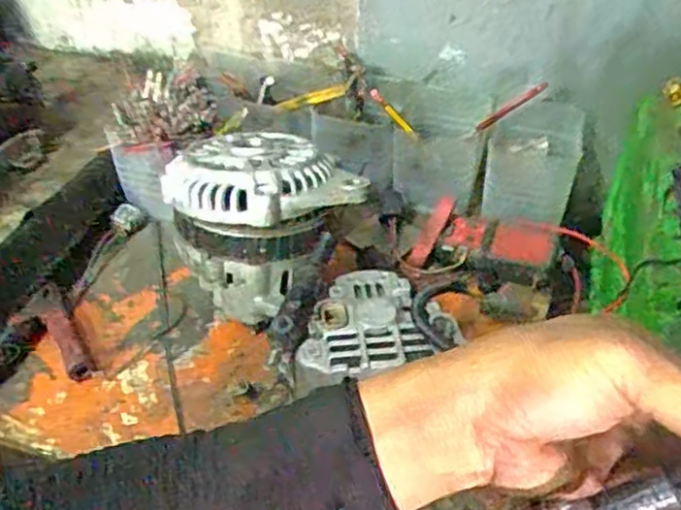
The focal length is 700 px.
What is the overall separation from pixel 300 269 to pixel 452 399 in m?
0.289

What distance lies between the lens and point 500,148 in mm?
688

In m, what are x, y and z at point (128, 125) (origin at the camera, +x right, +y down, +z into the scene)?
(-0.188, -0.115, 0.619)

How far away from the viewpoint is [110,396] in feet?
1.804

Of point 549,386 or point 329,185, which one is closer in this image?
point 549,386

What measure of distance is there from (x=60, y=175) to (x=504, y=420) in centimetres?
53.2

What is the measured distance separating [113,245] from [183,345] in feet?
0.519

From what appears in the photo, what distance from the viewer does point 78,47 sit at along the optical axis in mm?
898

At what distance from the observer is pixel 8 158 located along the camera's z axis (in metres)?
0.641

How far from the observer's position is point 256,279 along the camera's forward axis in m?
0.555

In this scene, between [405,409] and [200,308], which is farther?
[200,308]

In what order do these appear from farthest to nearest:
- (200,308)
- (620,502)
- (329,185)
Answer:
1. (200,308)
2. (329,185)
3. (620,502)

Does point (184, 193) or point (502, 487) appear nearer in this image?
point (502, 487)

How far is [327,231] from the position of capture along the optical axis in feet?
1.808

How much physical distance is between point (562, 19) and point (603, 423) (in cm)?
54.5

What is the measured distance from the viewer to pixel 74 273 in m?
0.648

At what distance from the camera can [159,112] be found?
62.1 cm

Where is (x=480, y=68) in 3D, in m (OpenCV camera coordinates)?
(0.148, -0.197, 0.738)

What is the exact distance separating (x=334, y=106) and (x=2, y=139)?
32.2cm

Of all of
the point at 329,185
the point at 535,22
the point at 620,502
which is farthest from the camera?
the point at 535,22

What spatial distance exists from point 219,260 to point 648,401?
0.355 m

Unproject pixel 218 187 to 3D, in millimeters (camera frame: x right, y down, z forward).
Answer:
(-93, -52, 534)

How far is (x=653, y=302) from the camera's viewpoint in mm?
479
